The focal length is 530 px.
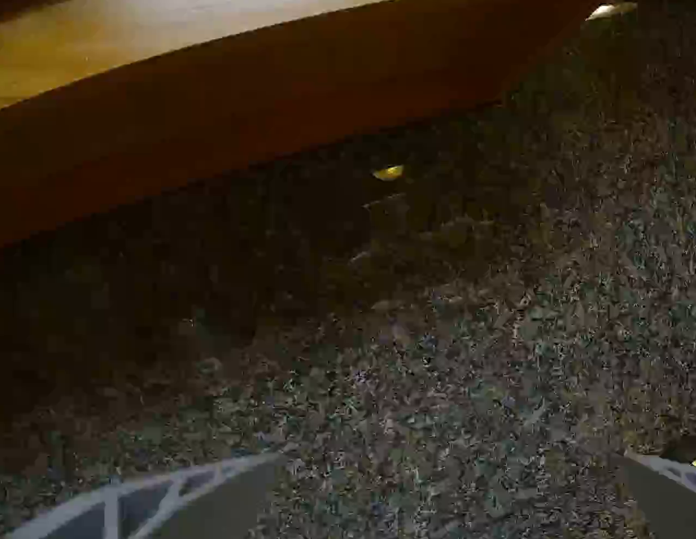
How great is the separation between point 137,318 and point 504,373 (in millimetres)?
387

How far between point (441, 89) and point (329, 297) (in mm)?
231

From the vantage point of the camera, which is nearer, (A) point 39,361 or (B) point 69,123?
(B) point 69,123

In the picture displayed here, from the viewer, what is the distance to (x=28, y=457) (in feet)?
1.74

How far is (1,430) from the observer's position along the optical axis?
53.0 centimetres

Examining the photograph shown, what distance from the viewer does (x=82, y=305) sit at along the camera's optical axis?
0.54 meters

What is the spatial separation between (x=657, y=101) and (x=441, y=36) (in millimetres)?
390

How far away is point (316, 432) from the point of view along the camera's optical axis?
0.55 meters

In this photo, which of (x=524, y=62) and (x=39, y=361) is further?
(x=39, y=361)

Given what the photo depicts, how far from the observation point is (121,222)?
0.55 meters

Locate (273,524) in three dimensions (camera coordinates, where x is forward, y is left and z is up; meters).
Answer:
(0.546, 0.084, -0.267)

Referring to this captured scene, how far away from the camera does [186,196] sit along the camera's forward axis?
1.802ft

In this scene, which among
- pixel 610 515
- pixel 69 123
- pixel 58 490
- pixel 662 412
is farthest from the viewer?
pixel 662 412

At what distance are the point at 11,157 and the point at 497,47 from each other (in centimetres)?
34.4

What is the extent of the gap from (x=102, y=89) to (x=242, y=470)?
0.25 meters

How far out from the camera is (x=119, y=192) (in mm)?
501

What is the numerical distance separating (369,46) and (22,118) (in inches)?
7.95

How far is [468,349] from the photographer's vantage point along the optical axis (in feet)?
1.85

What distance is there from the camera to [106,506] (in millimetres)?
83

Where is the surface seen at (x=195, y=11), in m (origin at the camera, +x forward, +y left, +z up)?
(0.279, 0.079, 0.132)

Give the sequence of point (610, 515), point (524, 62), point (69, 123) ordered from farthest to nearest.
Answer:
point (610, 515) > point (524, 62) > point (69, 123)

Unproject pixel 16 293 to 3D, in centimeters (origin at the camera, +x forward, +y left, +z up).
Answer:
(53.5, 33.0, -2.1)

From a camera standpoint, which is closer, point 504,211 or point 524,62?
point 524,62
